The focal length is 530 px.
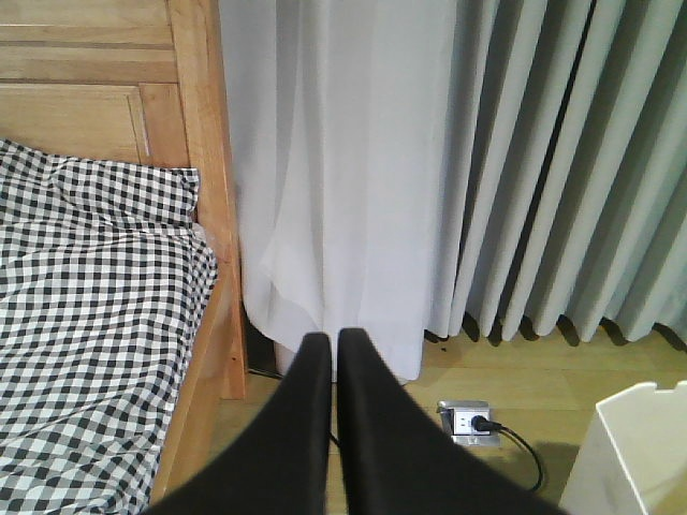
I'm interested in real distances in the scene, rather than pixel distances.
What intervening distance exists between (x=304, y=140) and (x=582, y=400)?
945 mm

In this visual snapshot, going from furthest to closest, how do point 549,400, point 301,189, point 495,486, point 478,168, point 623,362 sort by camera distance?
point 623,362
point 549,400
point 478,168
point 301,189
point 495,486

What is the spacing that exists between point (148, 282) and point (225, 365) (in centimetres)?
38.5

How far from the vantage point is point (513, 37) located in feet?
3.359

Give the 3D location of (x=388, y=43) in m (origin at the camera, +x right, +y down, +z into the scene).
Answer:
(0.101, -0.338, 0.941)

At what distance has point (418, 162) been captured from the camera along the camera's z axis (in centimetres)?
104.6

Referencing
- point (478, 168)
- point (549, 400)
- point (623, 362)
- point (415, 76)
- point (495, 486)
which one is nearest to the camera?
point (495, 486)

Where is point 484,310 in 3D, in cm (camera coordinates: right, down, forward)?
(40.8, 20.1, 141.6)

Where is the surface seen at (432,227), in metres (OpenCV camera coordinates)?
(0.211, -0.015, 1.112)

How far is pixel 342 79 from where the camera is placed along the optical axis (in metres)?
0.946

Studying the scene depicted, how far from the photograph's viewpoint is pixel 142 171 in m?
0.937

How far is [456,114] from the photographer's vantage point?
1108 millimetres

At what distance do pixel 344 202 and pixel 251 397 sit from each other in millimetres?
564

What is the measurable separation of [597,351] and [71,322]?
1322mm

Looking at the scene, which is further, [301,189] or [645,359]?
[645,359]

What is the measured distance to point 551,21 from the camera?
103.6 centimetres

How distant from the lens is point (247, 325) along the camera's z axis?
1.254m

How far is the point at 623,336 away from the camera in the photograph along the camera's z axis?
151.1 cm

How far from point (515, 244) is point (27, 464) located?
1092 millimetres

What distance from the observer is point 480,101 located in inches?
44.19

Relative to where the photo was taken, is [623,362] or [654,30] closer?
[654,30]

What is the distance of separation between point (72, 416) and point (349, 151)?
0.646m

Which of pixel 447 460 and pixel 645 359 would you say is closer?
pixel 447 460
